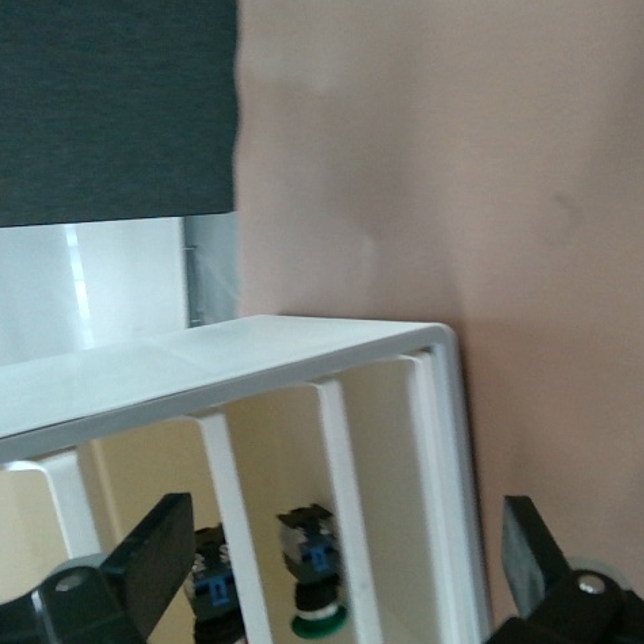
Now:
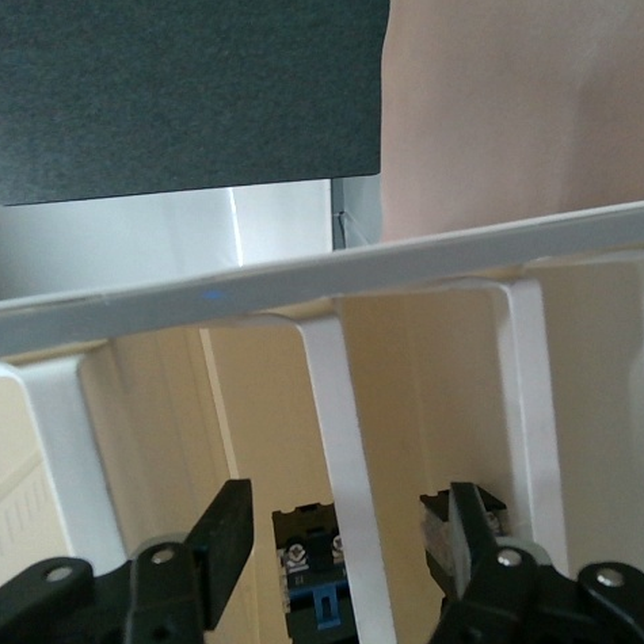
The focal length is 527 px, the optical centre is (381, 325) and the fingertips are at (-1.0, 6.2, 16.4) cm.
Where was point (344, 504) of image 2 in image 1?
[228, 524]
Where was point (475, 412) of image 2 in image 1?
[310, 457]
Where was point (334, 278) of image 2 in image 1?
[218, 395]
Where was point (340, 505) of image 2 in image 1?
[226, 525]
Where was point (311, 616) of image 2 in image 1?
[208, 598]
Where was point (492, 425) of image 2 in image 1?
[320, 465]
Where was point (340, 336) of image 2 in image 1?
[224, 424]
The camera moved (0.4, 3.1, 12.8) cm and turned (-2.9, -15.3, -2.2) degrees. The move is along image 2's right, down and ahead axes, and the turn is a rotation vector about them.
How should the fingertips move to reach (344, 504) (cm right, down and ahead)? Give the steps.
Same point in image 1: (228, 524)
Lens distortion: small, but there's too little parallax to triangulate reliably
Depth by eye: about 16.0 cm
Right of the camera = (x - centre x) * depth / focal length = (344 - 381) * 16.0 / 527 = -1.1 cm
Down from the camera = (y - centre y) * depth / focal length = (504 - 325) * 16.0 / 527 = 5.4 cm
From the fingertips = (right, down, depth) - fingertips = (-1.1, 5.4, 16.0) - (-1.0, 6.2, 16.4) = (-0.1, -0.8, -0.4) cm
Between the fingers? yes
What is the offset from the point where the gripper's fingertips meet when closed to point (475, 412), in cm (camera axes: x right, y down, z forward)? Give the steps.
Same point in image 1: (310, 457)
Lens distortion: small
With the camera's turn undone = (310, 457) rotated by (2.9, 15.3, 2.2) degrees = (447, 429)
Disparity in x = 447 - 475 = -28 px
Pixels from centre = 447 - 381 = 66 px
Depth = (focal length * move right - pixels from centre * move ahead) / disparity = (527 * 0.4 - 66 * 12.8) / (-28) = (210.8 - 844.8) / (-28) = -634 / (-28) = 22.6 cm
Right of the camera = (x - centre x) * depth / focal length = (475 - 381) * 22.6 / 527 = 4.0 cm
Down from the camera = (y - centre y) * depth / focal length = (412 - 325) * 22.6 / 527 = 3.7 cm
From the fingertips = (right, down, depth) - fingertips = (4.0, 3.7, 22.6) - (-1.0, 6.2, 16.4) = (5.0, -2.5, 6.2) cm
Between the fingers? no
